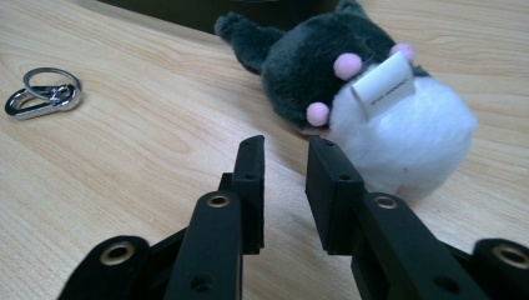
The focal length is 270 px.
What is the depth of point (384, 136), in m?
0.09
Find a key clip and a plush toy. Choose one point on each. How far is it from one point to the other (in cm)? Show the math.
Key clip: at (61, 96), depth ≈ 17.4 cm
Plush toy: at (399, 123), depth ≈ 9.2 cm
Difference in the image plane ≈ 17.8 cm
Depth difference = 17.4 - 9.2 = 8.2 cm
Total distance = sqrt(difference in the image plane^2 + depth difference^2) = sqrt(17.8^2 + 8.2^2) = 19.6 cm
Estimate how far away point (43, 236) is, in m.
0.13
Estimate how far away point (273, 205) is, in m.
0.13
